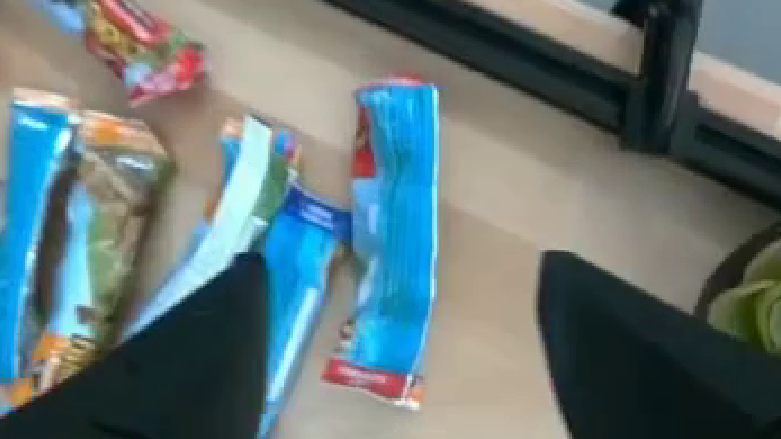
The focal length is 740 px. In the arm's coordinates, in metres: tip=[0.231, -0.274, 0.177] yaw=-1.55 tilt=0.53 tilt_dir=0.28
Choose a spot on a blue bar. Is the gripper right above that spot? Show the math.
Blue bar: at (395, 228)
Spot straight below the gripper: (449, 283)
Gap right in the image: about -0.019 m
Gap up in the image: about 0.020 m
Image right, in the arm's axes = (cos(yaw), sin(yaw)) = (cos(-1.55), sin(-1.55)) = (0.021, -1.000)
Image up, in the arm's axes = (-sin(yaw), cos(yaw)) = (1.000, 0.021)
Move = gap right * image right + gap up * image up = -0.019 * (0.021, -1.000) + 0.020 * (1.000, 0.021) = (0.020, 0.019) m
Goal = tip + move = (0.231, -0.274) + (0.020, 0.019) = (0.251, -0.255) m
Distance to move = sqrt(0.020^2 + 0.019^2) = 0.028 m
Lined up (within 0.02 m)? 0.028 >= 0.02, so no
